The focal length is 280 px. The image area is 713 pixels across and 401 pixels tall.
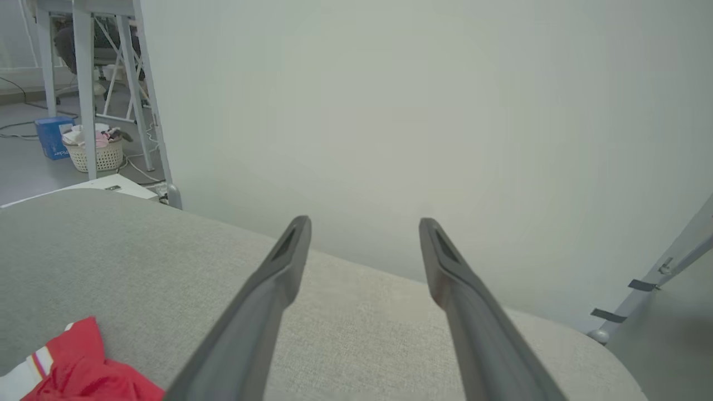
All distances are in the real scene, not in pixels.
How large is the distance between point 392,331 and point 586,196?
0.416 m

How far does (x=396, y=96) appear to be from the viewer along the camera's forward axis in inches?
20.09

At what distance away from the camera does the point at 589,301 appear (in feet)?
1.794

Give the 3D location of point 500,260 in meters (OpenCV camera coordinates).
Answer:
(0.308, 0.131, 0.575)

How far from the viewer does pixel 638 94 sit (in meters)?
0.389

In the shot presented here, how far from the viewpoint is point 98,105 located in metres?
2.206

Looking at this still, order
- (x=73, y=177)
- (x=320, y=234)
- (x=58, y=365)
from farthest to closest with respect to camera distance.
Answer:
(x=73, y=177), (x=320, y=234), (x=58, y=365)

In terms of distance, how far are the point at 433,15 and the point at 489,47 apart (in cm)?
10.5

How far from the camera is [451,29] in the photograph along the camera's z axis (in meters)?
0.440

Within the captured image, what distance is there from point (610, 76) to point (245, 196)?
2.594 feet

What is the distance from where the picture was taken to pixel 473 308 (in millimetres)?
70

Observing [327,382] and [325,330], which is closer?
[327,382]

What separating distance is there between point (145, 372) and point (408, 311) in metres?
0.316

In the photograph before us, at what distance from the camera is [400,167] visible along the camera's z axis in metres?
0.564

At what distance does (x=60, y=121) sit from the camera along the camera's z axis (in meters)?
1.422

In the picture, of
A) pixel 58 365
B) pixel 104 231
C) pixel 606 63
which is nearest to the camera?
pixel 58 365

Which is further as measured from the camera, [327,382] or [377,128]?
[377,128]

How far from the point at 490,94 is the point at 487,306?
48.1 cm

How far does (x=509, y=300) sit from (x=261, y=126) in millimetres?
690

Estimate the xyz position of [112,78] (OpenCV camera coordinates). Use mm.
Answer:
(-1986, -986, 2177)

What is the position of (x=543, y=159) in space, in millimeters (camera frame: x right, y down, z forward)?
(330, -68, 471)

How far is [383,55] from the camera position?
19.31 inches

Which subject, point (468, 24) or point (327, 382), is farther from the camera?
point (468, 24)
